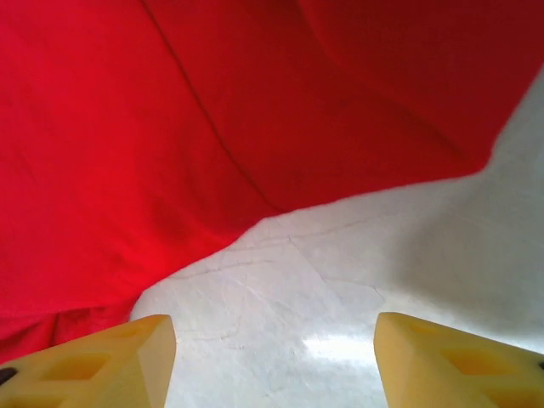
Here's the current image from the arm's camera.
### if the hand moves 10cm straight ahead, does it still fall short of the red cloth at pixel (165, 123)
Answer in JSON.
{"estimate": false}

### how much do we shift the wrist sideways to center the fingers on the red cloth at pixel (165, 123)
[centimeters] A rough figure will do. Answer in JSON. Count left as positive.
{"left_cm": 4}

